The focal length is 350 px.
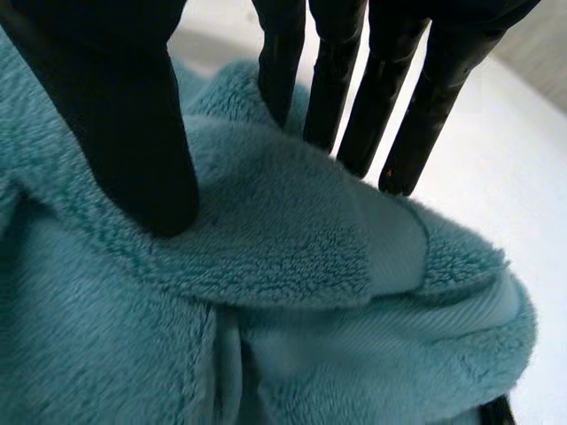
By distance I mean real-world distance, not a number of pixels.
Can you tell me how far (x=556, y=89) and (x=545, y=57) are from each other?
2.92 inches

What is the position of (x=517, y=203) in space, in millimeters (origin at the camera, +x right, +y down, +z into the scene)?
(268, -7, 390)

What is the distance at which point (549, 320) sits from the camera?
28.9 centimetres

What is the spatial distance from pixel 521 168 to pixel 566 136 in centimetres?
18.4

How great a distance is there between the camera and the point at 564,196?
1.384ft

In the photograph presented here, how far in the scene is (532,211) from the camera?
15.20 inches

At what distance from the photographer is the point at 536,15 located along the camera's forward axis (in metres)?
0.68

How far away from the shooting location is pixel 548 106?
0.61 metres

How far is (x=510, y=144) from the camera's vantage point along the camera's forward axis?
0.48m

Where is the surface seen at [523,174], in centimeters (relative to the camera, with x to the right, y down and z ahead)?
(30.3, -4.3, 43.2)

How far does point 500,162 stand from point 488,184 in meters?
0.06

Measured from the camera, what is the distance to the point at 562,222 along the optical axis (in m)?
0.38

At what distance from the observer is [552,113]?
0.59 meters

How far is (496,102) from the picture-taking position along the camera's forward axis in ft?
1.85

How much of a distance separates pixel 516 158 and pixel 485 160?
0.06 m

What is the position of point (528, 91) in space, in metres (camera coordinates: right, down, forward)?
(0.457, -0.218, 0.637)
